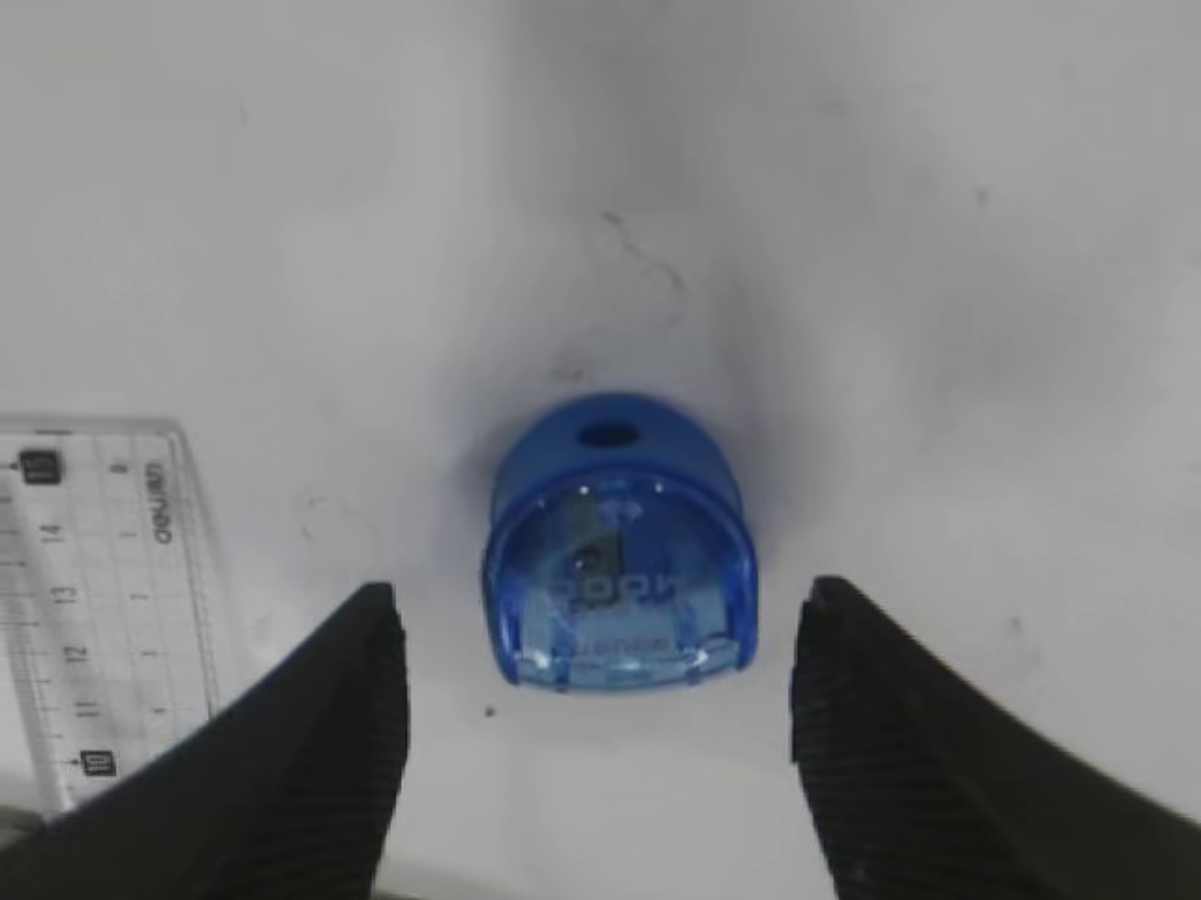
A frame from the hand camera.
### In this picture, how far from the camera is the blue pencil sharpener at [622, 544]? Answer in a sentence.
The distance between the lens and the blue pencil sharpener at [622, 544] is 4.5 inches.

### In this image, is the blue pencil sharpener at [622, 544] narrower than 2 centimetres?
No.

